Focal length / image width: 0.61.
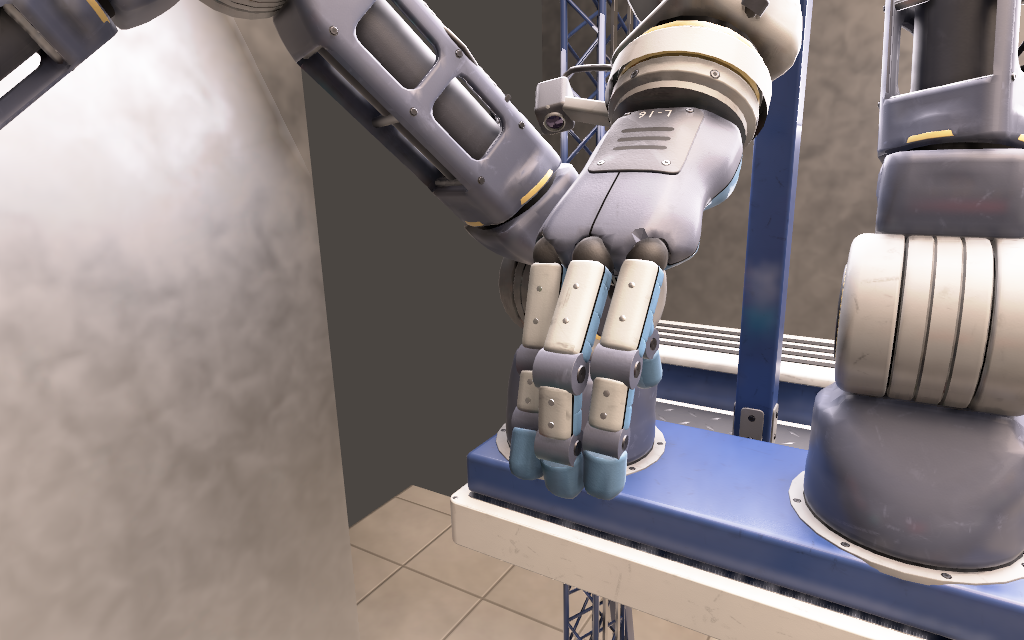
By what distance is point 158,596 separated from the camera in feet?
2.829

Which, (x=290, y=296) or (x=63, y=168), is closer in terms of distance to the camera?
(x=63, y=168)

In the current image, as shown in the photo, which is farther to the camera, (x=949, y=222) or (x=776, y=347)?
(x=776, y=347)

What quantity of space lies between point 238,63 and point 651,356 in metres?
0.823

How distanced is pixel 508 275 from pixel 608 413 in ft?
1.270

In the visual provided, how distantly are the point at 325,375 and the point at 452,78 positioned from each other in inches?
29.28

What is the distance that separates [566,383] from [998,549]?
38.3 centimetres

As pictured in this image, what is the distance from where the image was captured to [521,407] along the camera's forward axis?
8.54 inches

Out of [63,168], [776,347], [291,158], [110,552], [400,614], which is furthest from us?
[400,614]

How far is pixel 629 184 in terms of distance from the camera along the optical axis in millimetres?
218

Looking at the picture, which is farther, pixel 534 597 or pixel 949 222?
pixel 534 597

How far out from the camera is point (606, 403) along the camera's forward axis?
0.192 meters

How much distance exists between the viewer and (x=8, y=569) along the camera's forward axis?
2.317 ft

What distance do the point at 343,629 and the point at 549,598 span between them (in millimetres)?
785

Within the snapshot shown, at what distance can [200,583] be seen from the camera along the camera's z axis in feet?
3.003

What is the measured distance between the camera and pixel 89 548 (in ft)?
2.552

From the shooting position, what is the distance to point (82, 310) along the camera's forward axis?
740 mm

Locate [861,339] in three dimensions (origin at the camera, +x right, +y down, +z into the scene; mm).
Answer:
(227, 13, 410)

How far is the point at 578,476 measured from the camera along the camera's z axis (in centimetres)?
20.4

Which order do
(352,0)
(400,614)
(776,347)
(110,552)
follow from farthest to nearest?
1. (400,614)
2. (110,552)
3. (776,347)
4. (352,0)

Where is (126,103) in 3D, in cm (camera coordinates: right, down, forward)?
(-46.1, -25.9, 75.6)

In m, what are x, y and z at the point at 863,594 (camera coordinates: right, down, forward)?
(0.237, 0.185, 0.426)

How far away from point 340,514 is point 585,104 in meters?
1.012
